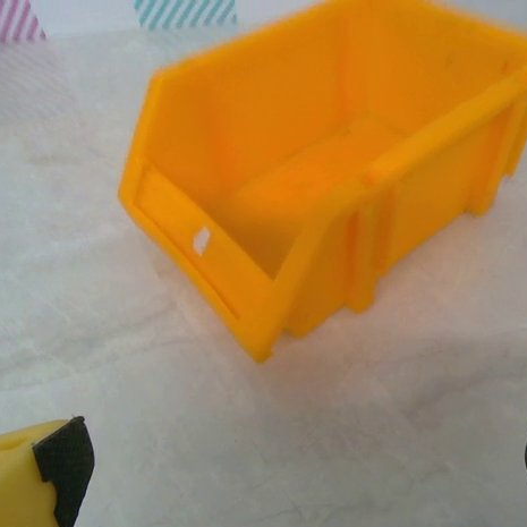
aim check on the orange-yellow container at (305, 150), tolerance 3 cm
Yes.
